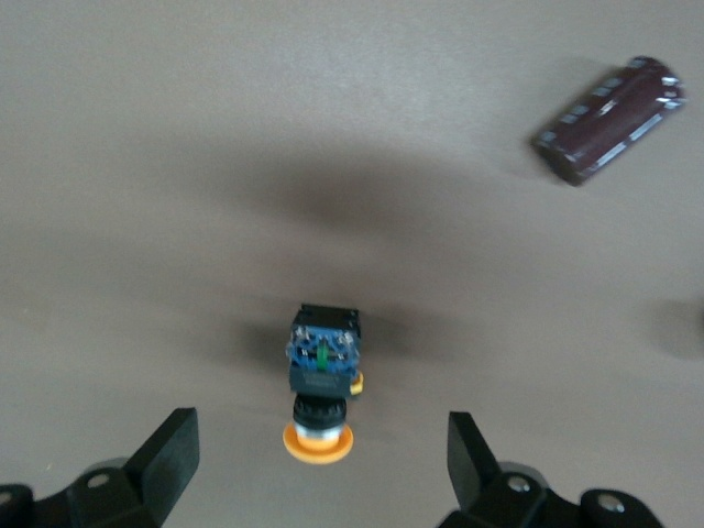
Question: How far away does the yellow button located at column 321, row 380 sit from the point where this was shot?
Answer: About 215 millimeters.

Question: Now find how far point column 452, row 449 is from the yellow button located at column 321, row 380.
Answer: About 89 millimeters.

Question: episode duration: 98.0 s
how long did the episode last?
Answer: The episode lasted 98.0 s.

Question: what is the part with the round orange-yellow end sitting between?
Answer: the two black gripper fingers

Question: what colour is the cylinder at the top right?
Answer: It's dark maroon-brown.

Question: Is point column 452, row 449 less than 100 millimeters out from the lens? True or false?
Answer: False.

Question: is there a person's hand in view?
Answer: no, no hand visible

